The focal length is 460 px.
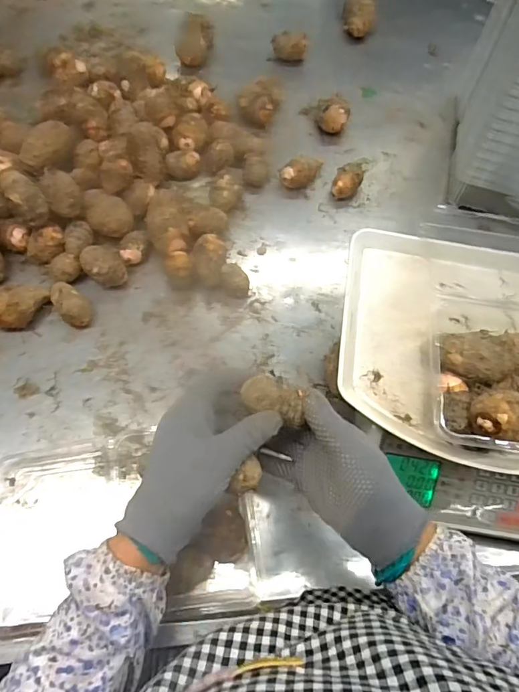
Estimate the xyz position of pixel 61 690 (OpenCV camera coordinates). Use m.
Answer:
(-0.123, 0.214, 0.288)

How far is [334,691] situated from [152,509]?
160mm

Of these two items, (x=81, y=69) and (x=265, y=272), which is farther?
(x=81, y=69)

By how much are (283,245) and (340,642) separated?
48.7 cm

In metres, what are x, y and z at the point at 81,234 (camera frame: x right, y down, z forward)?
(-0.226, -0.141, 0.588)

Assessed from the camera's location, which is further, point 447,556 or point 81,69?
point 81,69

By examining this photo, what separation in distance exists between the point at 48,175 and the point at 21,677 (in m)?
0.519

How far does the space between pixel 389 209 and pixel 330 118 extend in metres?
0.176

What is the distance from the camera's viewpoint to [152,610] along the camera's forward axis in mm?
324

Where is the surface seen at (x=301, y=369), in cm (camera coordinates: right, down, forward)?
(5.1, 2.9, 56.7)

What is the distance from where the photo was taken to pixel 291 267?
2.075 feet

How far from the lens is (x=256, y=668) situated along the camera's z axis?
25.6 centimetres

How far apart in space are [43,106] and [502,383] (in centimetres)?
70.1

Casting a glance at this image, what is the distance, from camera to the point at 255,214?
65.4 centimetres

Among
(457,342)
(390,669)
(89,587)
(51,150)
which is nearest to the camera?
(390,669)

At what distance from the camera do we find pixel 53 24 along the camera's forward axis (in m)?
0.802

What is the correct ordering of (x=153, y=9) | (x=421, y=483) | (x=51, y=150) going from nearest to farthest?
(x=421, y=483)
(x=51, y=150)
(x=153, y=9)

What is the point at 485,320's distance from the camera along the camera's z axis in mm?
481

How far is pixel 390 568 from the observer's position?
0.343 metres

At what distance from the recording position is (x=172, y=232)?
1.890 ft

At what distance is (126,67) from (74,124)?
12.5 centimetres

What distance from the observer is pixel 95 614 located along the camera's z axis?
0.979ft

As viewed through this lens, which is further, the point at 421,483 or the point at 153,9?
the point at 153,9
